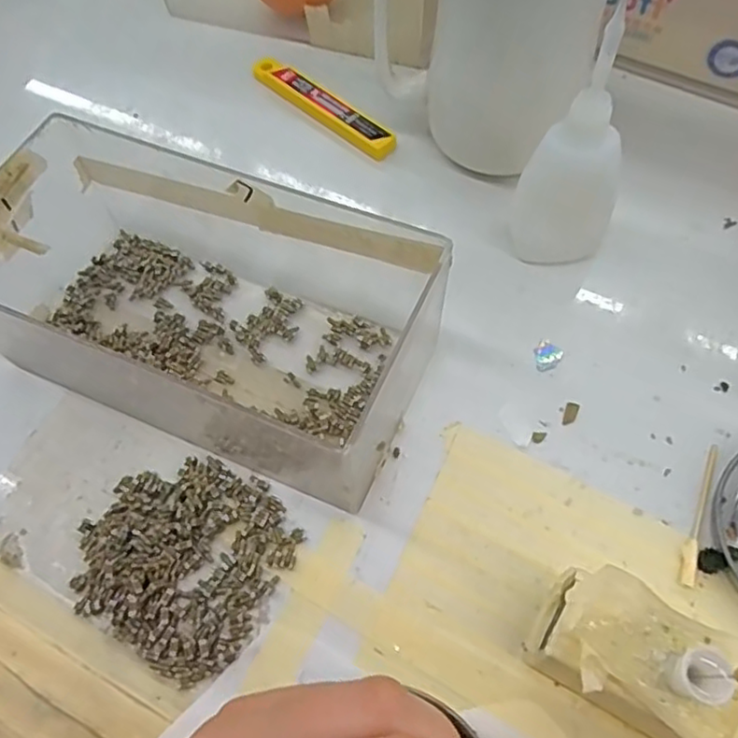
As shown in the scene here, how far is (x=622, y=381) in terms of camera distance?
0.279 meters

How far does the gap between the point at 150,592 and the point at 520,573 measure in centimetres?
13.6

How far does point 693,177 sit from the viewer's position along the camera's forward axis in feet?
1.088

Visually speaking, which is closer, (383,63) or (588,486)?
(588,486)

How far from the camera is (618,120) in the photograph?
0.346 meters

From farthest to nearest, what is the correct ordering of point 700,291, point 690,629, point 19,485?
point 700,291 > point 19,485 > point 690,629

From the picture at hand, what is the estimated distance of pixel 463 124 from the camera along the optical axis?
31.9 centimetres

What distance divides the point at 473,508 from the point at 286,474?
75 mm

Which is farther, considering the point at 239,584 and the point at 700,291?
the point at 700,291

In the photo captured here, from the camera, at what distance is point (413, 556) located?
0.248m

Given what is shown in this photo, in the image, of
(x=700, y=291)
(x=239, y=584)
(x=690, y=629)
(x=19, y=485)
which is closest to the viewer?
(x=690, y=629)

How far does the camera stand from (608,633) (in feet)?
0.658

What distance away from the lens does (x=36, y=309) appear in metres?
0.297

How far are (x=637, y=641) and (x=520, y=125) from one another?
0.223 meters

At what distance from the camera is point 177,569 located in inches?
9.63

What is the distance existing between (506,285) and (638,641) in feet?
0.534

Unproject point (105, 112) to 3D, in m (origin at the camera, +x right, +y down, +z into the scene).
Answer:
(-0.151, -0.147, 0.374)

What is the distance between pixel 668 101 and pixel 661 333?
149mm

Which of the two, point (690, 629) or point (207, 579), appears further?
point (207, 579)

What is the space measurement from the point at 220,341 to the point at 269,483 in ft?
0.232

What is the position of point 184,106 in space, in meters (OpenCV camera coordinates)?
(-0.107, -0.152, 0.378)

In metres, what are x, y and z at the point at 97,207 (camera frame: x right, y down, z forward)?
(-0.128, -0.076, 0.308)

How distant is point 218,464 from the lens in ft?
0.870
